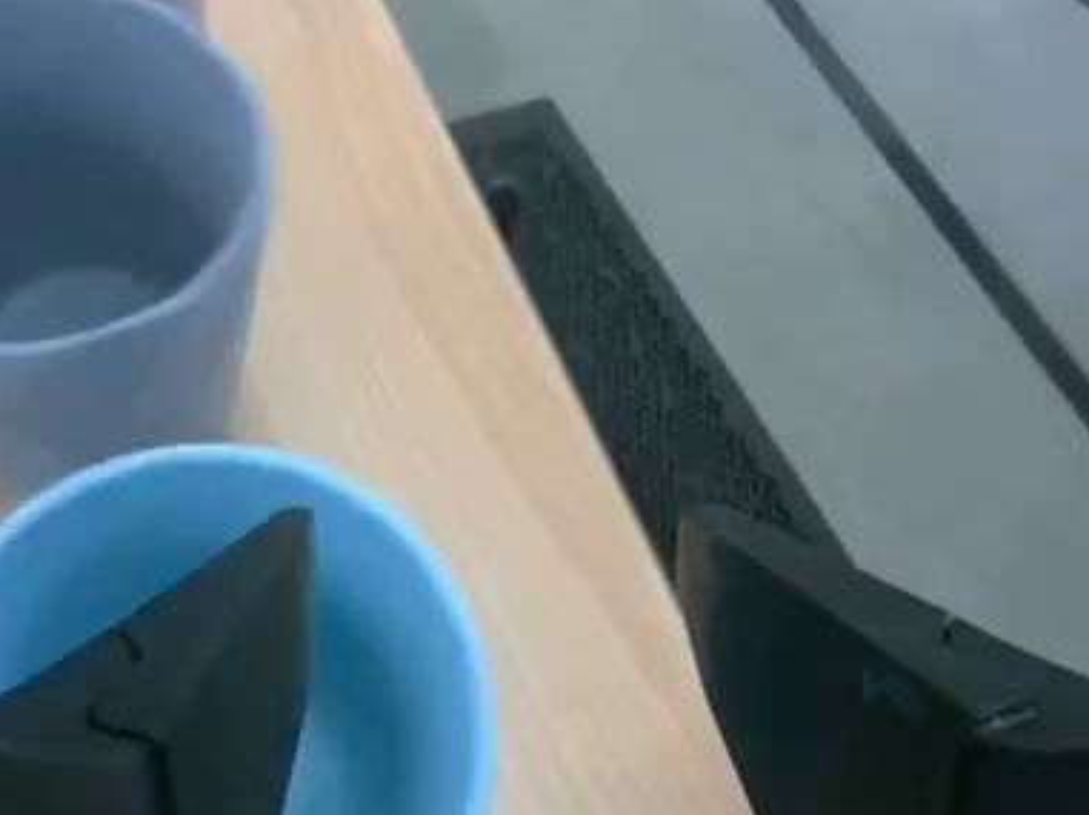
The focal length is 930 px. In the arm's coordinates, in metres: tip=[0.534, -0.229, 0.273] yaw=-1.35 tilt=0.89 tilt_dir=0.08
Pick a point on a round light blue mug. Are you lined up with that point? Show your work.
Round light blue mug: at (384, 570)
Going straight down, the gripper lands at: (430, 626)
Offset right in the picture ≈ -0.007 m
Offset up in the picture ≈ 0.011 m
Picture right, in the arm's axes = (cos(yaw), sin(yaw)) = (cos(-1.35), sin(-1.35)) = (0.219, -0.976)
Picture up, in the arm's axes = (-sin(yaw), cos(yaw)) = (0.976, 0.219)
Move = offset right × picture right + offset up × picture up = -0.007 × (0.219, -0.976) + 0.011 × (0.976, 0.219) = (0.009, 0.009) m
Goal = tip + move = (0.534, -0.229) + (0.009, 0.009) = (0.543, -0.220) m
Length of the move = √(0.009² + 0.009²) = 0.013 m
Lined up (within 0.02 m)? 0.013 < 0.02, so yes
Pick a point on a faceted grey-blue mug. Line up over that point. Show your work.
Faceted grey-blue mug: at (10, 170)
Going straight down, the gripper lands at: (430, 626)
Offset right in the picture ≈ -0.090 m
Offset up in the picture ≈ 0.108 m
Picture right, in the arm's axes = (cos(yaw), sin(yaw)) = (cos(-1.35), sin(-1.35)) = (0.219, -0.976)
Picture up, in the arm's axes = (-sin(yaw), cos(yaw)) = (0.976, 0.219)
Move = offset right × picture right + offset up × picture up = -0.090 × (0.219, -0.976) + 0.108 × (0.976, 0.219) = (0.086, 0.111) m
Goal = tip + move = (0.534, -0.229) + (0.086, 0.111) = (0.620, -0.118) m
Length of the move = √(0.086² + 0.111²) = 0.140 m
Already lined up (within 0.02 m)? 0.140 ≥ 0.02, so no
